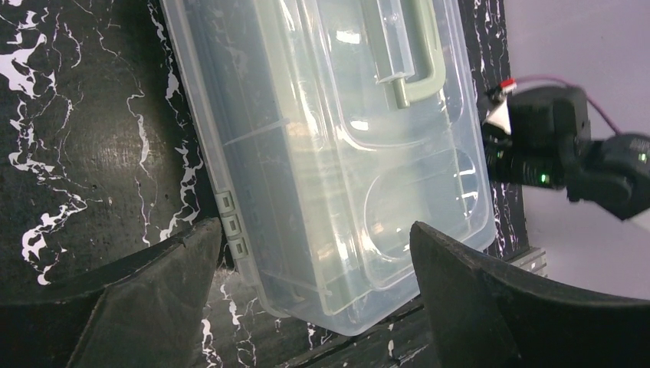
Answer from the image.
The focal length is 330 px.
Which is nearer to the fingers' tips: the pale green handle or the box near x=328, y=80? Reply in plain English.
It's the box that's closer.
